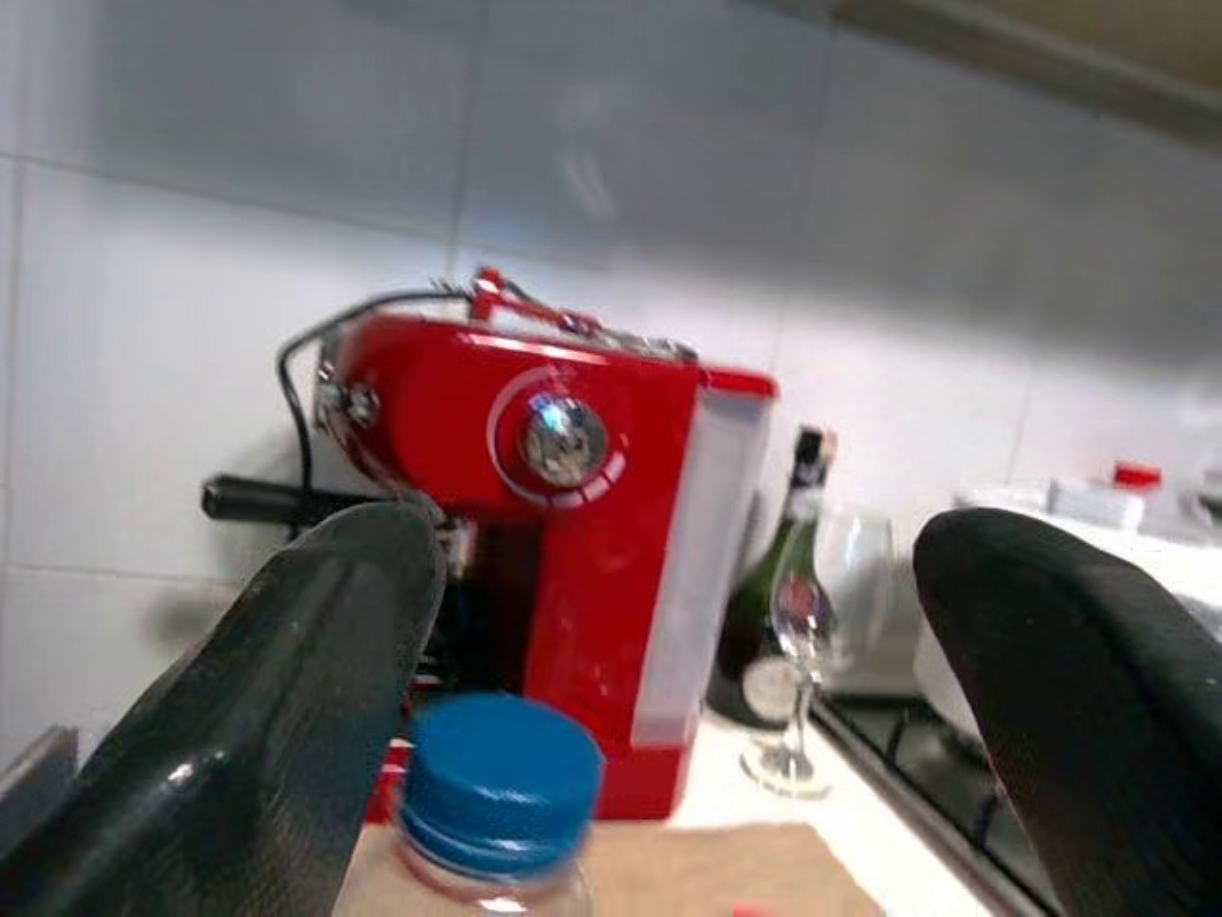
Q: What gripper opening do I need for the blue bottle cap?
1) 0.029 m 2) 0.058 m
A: 1
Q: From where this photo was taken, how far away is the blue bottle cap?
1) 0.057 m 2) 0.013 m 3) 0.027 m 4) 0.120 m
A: 4
